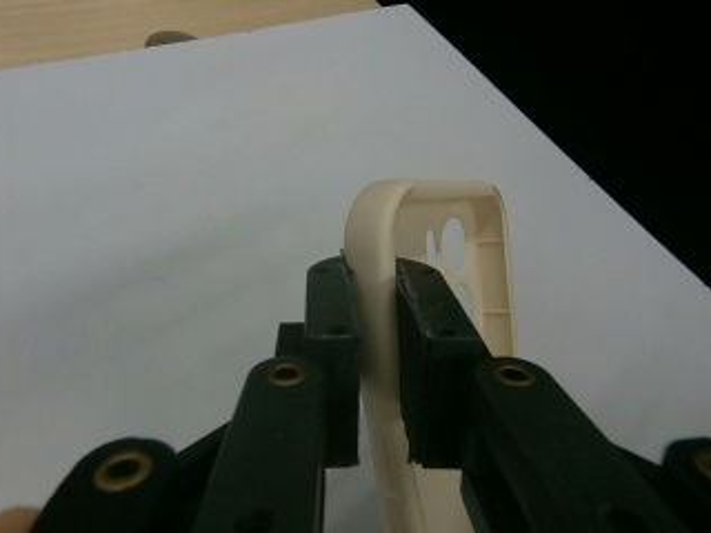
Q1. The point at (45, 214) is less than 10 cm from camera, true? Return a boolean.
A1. false

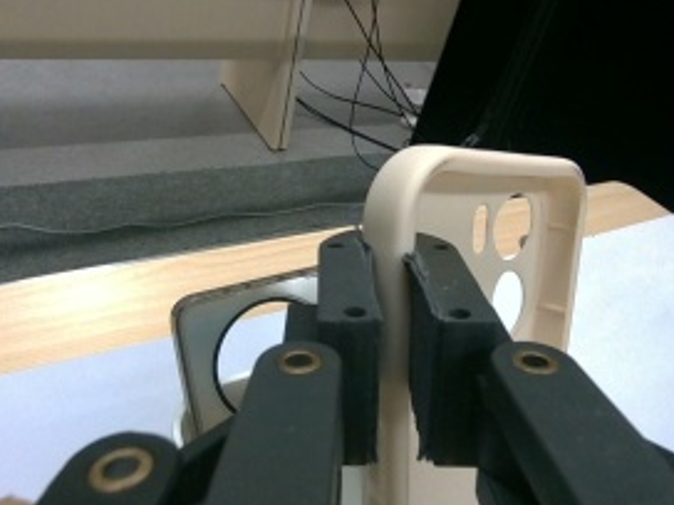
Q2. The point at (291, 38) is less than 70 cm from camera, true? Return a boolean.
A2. false

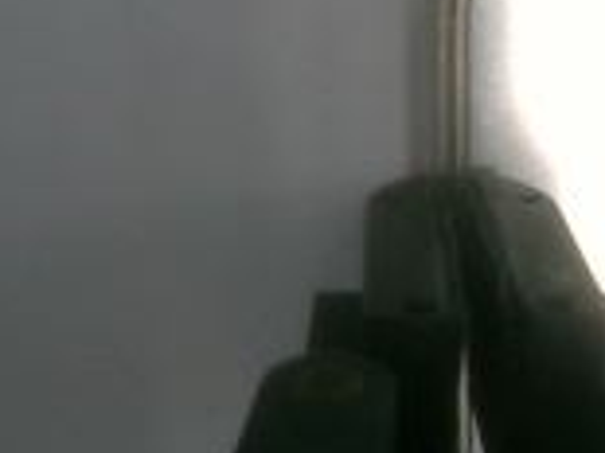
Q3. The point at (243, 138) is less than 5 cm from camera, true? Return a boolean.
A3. false

